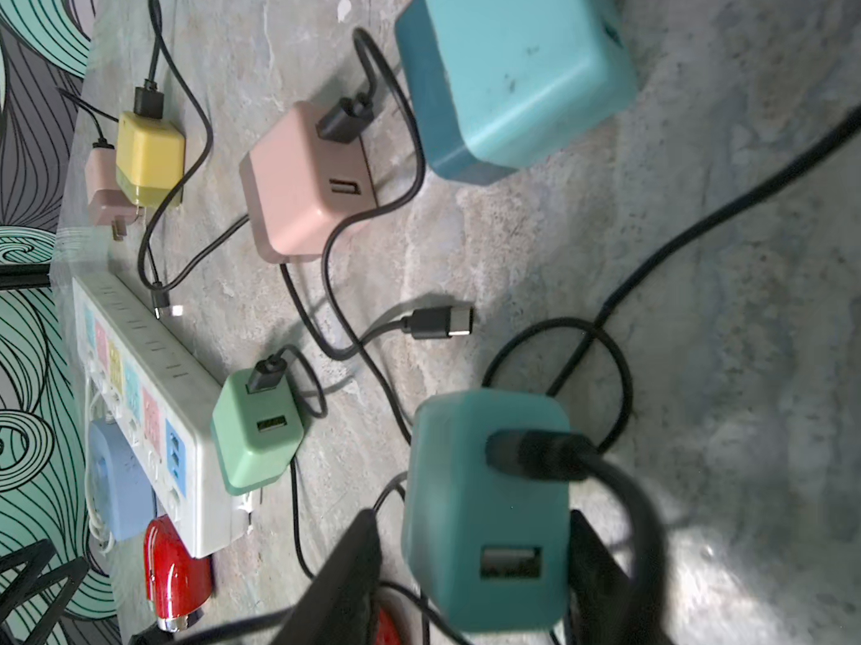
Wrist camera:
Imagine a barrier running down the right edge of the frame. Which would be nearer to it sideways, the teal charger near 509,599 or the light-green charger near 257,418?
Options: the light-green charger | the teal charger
the teal charger
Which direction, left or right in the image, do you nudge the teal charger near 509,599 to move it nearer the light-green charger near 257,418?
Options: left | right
left
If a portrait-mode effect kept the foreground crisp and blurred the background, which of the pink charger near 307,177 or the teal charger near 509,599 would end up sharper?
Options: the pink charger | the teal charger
the teal charger
